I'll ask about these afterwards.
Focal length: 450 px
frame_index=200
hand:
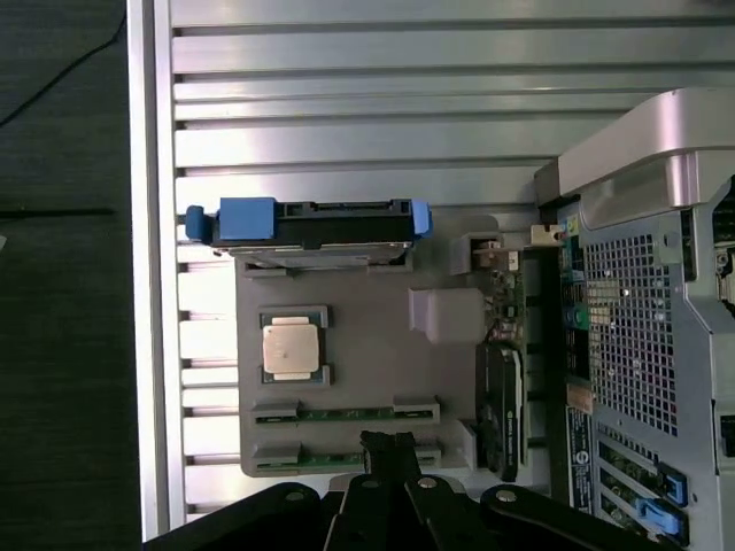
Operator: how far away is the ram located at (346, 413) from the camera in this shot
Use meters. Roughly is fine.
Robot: 0.36 metres
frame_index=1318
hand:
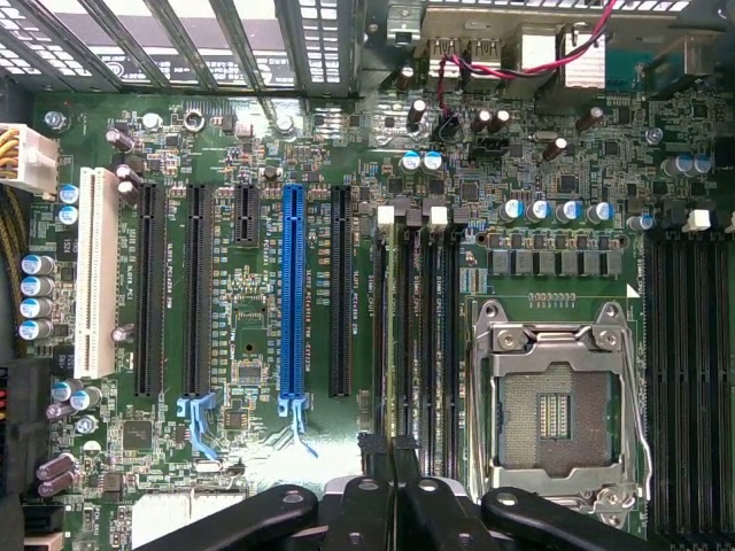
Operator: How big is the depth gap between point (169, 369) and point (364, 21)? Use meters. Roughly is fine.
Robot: 0.04 metres
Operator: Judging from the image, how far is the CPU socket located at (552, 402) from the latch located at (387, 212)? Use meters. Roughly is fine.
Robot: 0.11 metres
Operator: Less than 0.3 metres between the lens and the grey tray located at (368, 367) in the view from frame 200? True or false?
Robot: false
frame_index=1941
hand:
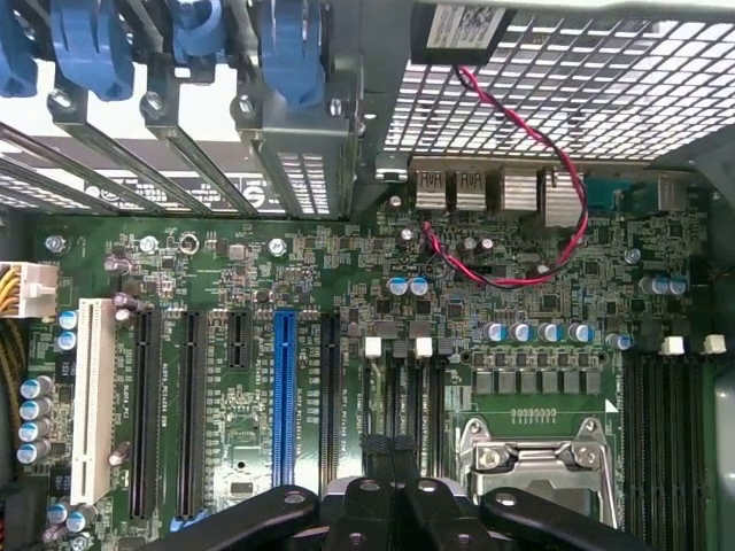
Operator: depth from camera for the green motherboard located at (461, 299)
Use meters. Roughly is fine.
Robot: 0.21 metres
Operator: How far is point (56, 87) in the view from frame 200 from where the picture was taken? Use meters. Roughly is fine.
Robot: 1.22 metres
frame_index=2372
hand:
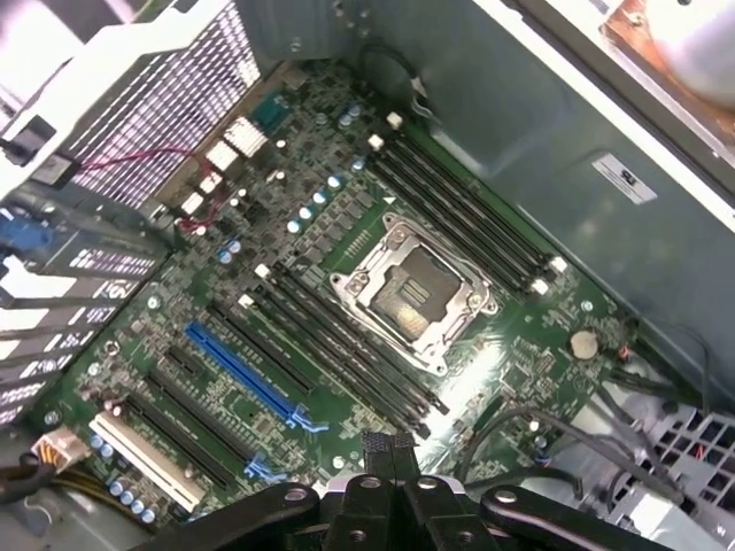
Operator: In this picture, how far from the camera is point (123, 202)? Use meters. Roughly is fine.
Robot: 0.25 metres
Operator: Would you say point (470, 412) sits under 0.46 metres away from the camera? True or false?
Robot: true
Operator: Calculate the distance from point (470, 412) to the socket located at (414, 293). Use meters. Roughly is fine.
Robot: 0.09 metres
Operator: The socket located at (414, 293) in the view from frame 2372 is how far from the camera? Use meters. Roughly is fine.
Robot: 0.31 metres
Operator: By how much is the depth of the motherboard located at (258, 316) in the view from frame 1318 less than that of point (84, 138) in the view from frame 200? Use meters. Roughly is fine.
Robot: 1.02 metres
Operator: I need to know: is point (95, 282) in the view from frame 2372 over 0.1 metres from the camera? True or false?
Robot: true
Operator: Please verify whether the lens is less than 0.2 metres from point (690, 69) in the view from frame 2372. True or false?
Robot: false
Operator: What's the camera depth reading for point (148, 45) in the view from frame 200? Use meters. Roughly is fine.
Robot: 0.38 metres
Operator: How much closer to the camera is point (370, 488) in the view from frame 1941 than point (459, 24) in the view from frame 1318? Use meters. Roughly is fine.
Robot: 0.08 metres
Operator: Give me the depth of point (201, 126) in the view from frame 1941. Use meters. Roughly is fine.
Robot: 0.11 metres
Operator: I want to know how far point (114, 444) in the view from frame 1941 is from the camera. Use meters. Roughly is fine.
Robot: 0.20 metres
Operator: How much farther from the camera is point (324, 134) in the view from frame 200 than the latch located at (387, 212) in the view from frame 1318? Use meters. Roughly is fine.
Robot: 0.20 metres
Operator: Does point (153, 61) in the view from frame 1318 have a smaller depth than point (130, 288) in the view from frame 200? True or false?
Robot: true
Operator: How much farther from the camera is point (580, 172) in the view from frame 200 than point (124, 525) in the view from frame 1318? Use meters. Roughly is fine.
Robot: 0.11 metres
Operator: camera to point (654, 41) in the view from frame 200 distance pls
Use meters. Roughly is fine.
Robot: 0.39 metres
